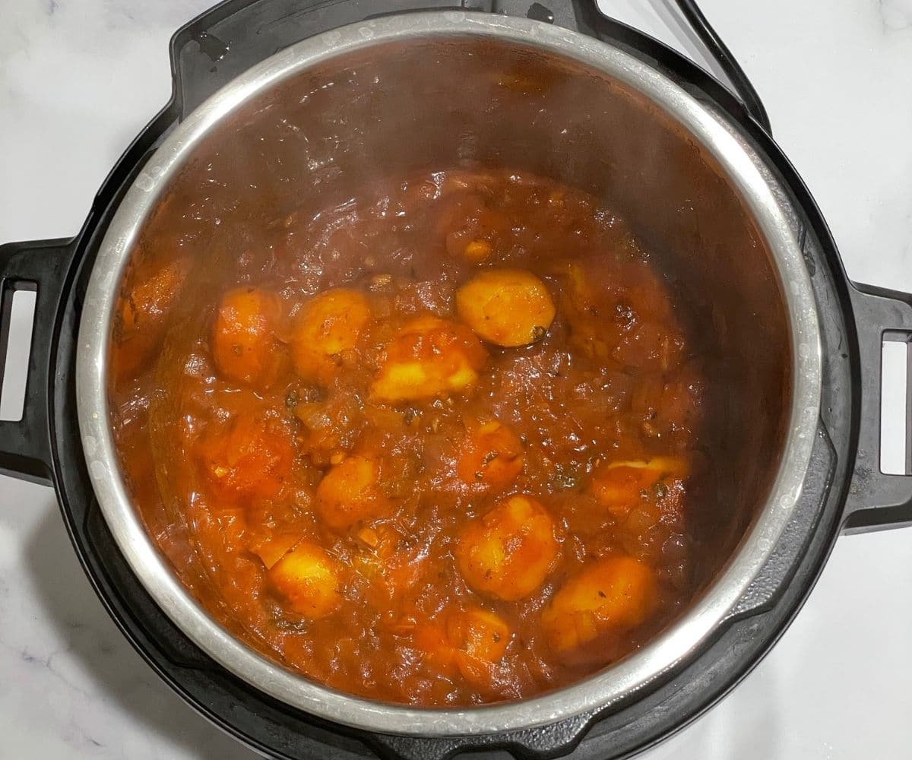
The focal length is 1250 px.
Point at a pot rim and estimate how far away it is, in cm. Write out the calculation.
Location: (552, 701)
Endpoints: (87, 454), (815, 318)
Apparent span = sqrt((815 - 87)^2 + (454 - 318)^2) = 741 px
Actual span: about 23.0 cm
Depth = focal length * actual span / apparent span = 1250 * 23.0 / 741 = 38.8 cm
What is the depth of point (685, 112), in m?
0.40
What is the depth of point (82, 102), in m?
0.51
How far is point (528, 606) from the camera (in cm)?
44.8
